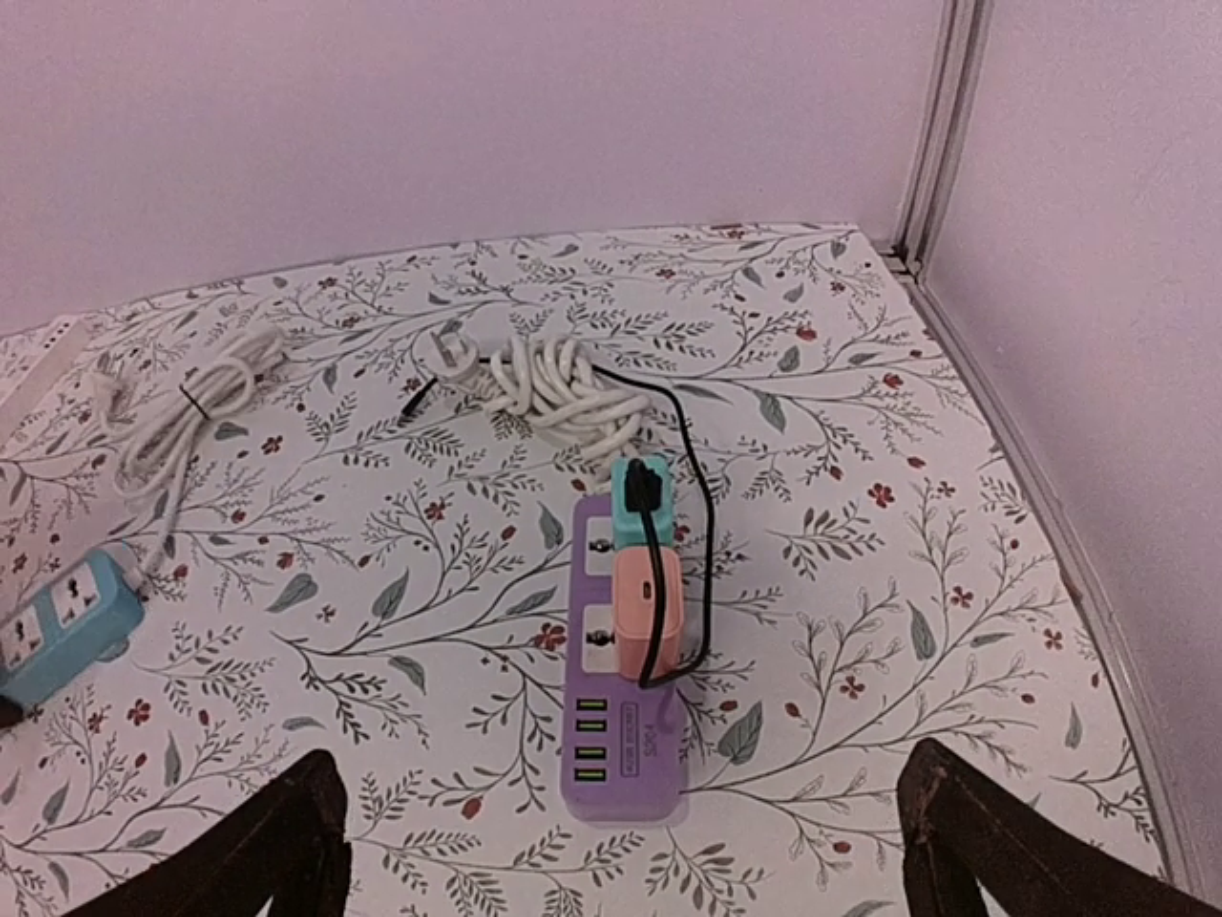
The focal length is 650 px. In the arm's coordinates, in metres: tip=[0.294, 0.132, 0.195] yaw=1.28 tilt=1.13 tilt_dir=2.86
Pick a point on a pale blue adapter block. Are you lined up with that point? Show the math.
Pale blue adapter block: pixel (631, 533)
Going straight down, the gripper lands at: (637, 867)
Offset right in the image: about 0.002 m
Offset up in the image: about 0.128 m
Image right, in the arm's axes = (cos(yaw), sin(yaw)) = (cos(1.28), sin(1.28)) = (0.287, 0.958)
Image up, in the arm's axes = (-sin(yaw), cos(yaw)) = (-0.958, 0.287)
Move = offset right * image right + offset up * image up = 0.002 * (0.287, 0.958) + 0.128 * (-0.958, 0.287) = (-0.122, 0.039) m
Goal = tip + move = (0.294, 0.132) + (-0.122, 0.039) = (0.172, 0.171) m
Length of the move = sqrt((-0.122)^2 + 0.039^2) = 0.128 m
Lined up (within 0.02 m)? 0.128 >= 0.02, so no
